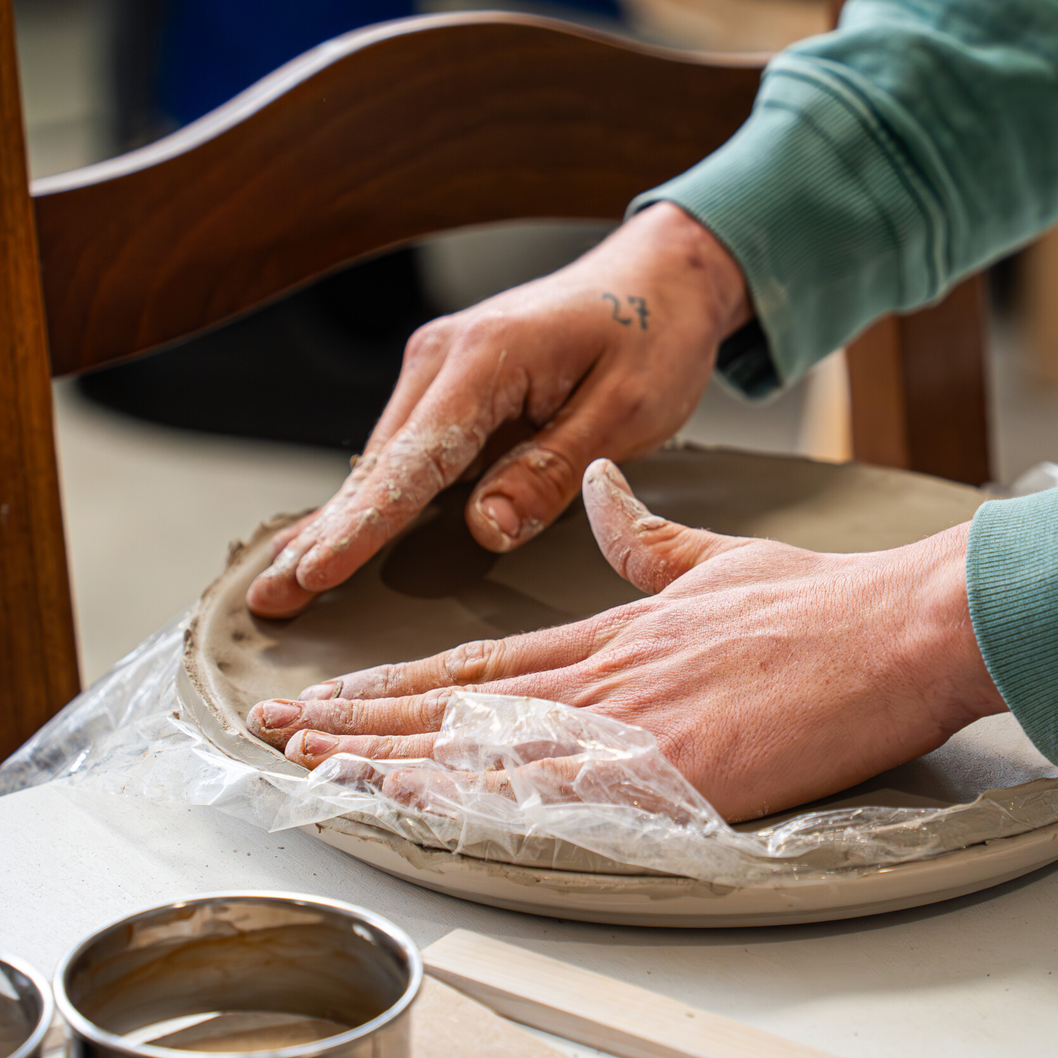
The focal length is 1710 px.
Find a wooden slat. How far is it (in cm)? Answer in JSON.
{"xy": [369, 166], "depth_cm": 58.4}
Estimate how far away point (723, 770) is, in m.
0.367
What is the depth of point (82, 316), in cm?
54.0
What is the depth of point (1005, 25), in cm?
56.6
